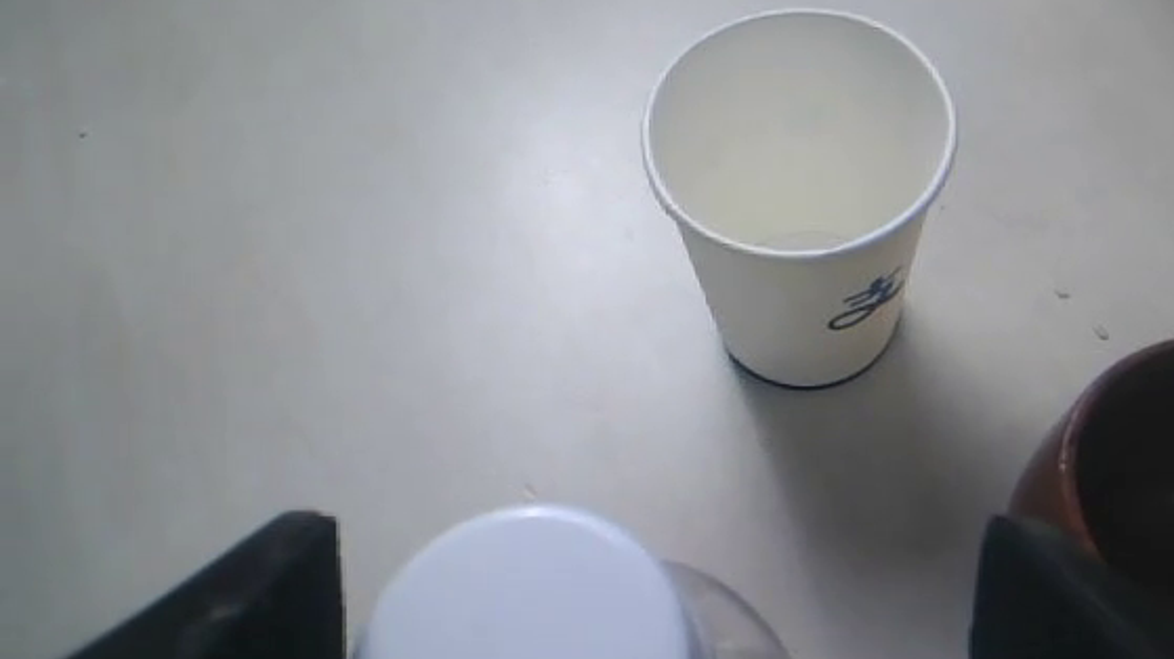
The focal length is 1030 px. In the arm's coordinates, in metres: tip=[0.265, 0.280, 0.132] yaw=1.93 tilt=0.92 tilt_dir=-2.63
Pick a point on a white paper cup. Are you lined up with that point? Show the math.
White paper cup: pixel (801, 133)
Going straight down, the gripper lands at: (663, 585)
Gap right in the image ≈ 0.018 m
Gap up in the image ≈ 0.158 m
Image right, in the arm's axes = (cos(yaw), sin(yaw)) = (cos(1.93), sin(1.93)) = (-0.352, 0.936)
Image up, in the arm's axes = (-sin(yaw), cos(yaw)) = (-0.936, -0.352)
Move = gap right * image right + gap up * image up = 0.018 * (-0.352, 0.936) + 0.158 * (-0.936, -0.352) = (-0.154, -0.039) m
Goal = tip + move = (0.265, 0.280) + (-0.154, -0.039) = (0.111, 0.241) m
Distance to move = sqrt((-0.154)^2 + (-0.039)^2) = 0.159 m
Lined up (within 0.02 m)? 0.159 >= 0.02, so no
